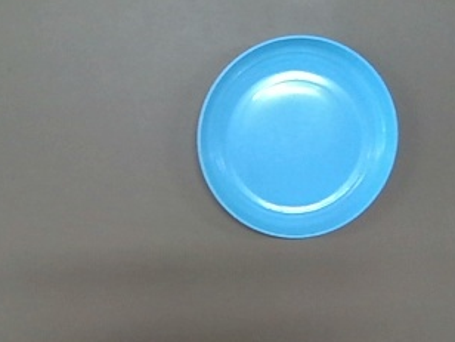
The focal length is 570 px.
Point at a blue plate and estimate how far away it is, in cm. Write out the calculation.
Location: (297, 136)
Edge pixels: (197, 137), (399, 137)
Apparent span = 399 - 197 = 202 px
Actual span ≈ 20.0 cm
Depth = focal length * actual span / apparent span = 570 * 20.0 / 202 = 56.4 cm
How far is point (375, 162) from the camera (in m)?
0.580
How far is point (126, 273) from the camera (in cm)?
61.7
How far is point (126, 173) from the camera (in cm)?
59.5
